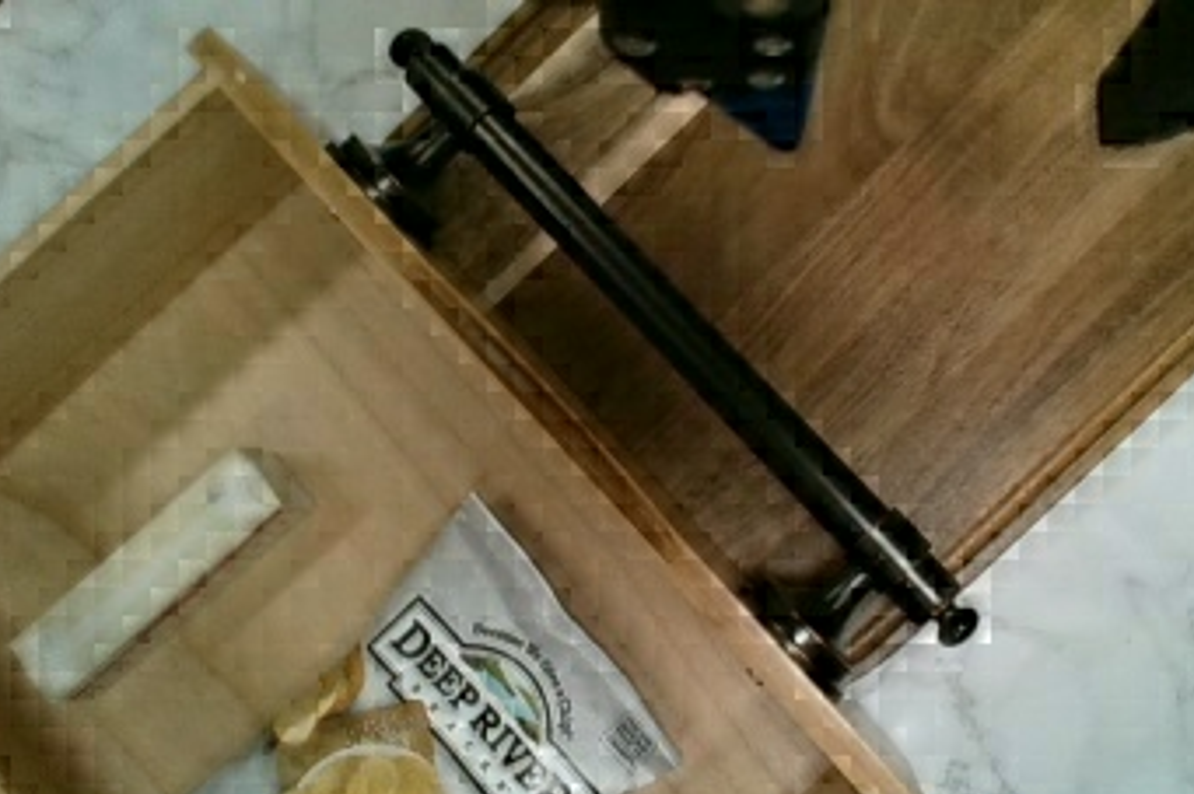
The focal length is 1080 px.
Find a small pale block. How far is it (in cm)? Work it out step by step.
Pixel: (148, 568)
Opposite edges: (126, 541), (179, 601)
Apparent span = sqrt((179 - 126)**2 + (601 - 541)**2) = 80 px
Real span ~ 3.1 cm
Distance = focal length * real span / apparent span = 1080 * 3.1 / 80 = 41.9 cm
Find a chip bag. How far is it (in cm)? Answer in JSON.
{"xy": [463, 711], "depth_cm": 40.4}
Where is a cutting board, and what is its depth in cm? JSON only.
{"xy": [996, 299], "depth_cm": 45.2}
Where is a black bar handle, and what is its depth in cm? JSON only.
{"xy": [684, 351], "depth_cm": 38.8}
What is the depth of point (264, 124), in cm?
37.6
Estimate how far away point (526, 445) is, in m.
0.446
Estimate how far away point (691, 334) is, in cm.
38.8
